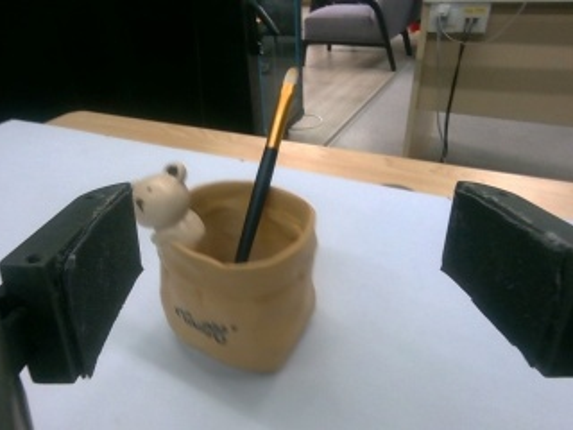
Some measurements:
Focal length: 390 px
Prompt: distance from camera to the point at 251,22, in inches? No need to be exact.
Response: About 56 inches

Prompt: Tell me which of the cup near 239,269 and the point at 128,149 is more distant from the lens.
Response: The point at 128,149

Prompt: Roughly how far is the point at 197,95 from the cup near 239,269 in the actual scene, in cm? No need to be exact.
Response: About 131 centimetres

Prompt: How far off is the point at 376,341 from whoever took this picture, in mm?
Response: About 218 millimetres

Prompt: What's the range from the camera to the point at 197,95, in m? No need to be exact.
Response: About 1.36 metres

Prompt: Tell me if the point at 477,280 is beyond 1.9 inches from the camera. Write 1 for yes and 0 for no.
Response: 1

